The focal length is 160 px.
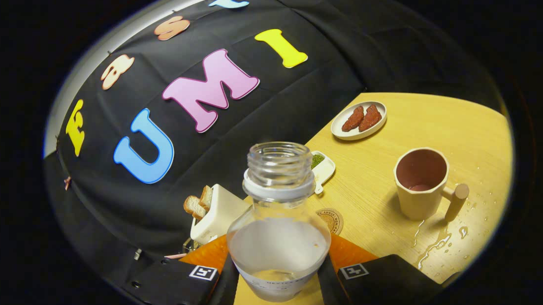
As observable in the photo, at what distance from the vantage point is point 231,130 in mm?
644

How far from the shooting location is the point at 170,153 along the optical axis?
58.0 cm

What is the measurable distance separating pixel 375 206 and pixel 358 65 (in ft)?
3.07

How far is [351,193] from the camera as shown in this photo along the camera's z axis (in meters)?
0.32

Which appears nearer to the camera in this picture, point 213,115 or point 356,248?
point 356,248

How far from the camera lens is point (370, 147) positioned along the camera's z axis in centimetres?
38.5

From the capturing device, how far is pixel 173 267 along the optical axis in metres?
0.06

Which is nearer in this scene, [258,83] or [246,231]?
[246,231]

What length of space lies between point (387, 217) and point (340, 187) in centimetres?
15.6

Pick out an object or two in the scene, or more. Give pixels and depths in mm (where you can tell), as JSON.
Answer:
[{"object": "plate", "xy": [360, 121], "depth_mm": 480}, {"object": "desk", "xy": [404, 256]}, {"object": "toaster", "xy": [217, 212], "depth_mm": 315}, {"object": "cup", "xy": [421, 183]}, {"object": "coaster", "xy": [330, 221], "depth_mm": 281}, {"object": "bottle", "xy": [278, 226], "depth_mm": 82}]

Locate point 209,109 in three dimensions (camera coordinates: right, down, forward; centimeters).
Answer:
(-25.3, -20.2, 60.5)

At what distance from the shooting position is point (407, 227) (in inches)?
6.18

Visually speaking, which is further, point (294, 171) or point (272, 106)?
point (272, 106)

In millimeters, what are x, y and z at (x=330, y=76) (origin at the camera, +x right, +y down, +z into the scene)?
(307, -480, 743)

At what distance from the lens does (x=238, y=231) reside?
0.294ft

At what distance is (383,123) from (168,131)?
781 mm

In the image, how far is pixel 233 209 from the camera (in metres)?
0.37

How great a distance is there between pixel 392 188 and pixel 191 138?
2.238 feet
